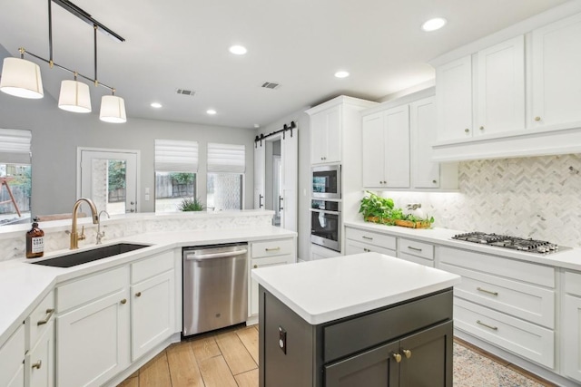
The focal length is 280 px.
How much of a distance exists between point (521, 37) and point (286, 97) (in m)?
2.71

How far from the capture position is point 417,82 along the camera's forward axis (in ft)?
11.5

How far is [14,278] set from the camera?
1512 mm

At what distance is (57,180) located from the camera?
4.77m

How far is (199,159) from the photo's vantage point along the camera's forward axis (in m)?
6.06

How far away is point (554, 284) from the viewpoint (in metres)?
1.95

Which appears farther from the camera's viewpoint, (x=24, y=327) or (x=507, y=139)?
(x=507, y=139)

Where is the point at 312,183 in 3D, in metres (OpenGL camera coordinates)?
(0.34, 0.15, -4.38)

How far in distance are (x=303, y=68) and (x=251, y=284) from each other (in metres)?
2.38

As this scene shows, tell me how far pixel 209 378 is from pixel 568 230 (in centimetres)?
311

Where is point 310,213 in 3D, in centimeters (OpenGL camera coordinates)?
(32, -31, -445)

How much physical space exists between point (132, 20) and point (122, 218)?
167cm

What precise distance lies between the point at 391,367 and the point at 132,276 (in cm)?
182

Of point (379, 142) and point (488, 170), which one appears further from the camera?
point (379, 142)

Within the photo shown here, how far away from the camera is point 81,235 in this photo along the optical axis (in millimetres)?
2205

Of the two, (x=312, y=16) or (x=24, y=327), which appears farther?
(x=312, y=16)

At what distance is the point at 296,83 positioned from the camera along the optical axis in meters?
3.61

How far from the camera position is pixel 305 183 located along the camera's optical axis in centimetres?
468

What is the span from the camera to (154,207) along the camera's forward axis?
5734 mm

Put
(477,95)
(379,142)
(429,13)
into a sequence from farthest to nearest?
(379,142), (477,95), (429,13)

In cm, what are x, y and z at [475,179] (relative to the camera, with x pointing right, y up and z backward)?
(197, 15, -302)

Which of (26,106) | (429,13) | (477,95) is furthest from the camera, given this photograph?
(26,106)

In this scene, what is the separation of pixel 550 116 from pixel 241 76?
115 inches
